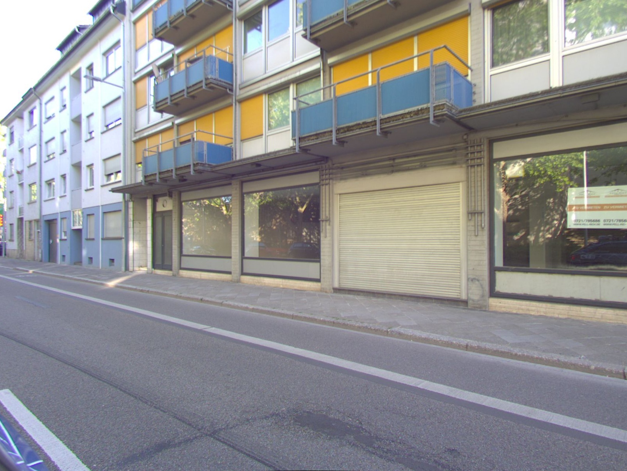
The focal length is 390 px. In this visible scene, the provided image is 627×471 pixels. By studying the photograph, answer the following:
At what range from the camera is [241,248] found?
13144 mm

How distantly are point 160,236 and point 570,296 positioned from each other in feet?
48.8

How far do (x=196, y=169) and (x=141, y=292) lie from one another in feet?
14.1

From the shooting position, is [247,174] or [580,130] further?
[247,174]

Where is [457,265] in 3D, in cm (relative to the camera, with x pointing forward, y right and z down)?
(830, 305, 61)

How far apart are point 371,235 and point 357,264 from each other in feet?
2.70

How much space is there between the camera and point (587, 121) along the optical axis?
6.82 meters

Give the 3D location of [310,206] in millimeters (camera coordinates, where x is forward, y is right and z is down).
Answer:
(21747, -155, -1552)

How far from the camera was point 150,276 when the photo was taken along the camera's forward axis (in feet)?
55.0

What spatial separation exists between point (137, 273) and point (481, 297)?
15227mm

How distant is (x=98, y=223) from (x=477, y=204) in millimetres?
20195

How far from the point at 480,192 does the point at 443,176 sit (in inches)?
36.3

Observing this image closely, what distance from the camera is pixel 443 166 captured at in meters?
8.46

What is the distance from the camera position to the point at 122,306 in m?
9.70

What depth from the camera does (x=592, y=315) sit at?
6.69m

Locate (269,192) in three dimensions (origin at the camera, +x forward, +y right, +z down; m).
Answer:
(12.71, -1.42, -1.35)

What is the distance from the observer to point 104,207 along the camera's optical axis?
20773 millimetres

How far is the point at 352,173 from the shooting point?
10.1 metres

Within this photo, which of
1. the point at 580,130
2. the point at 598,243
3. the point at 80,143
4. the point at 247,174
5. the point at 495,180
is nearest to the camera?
the point at 580,130

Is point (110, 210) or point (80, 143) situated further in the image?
point (80, 143)

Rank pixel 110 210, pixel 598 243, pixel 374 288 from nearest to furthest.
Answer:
pixel 374 288, pixel 598 243, pixel 110 210

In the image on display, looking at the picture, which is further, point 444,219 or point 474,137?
point 444,219

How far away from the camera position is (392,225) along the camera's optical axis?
9.35m
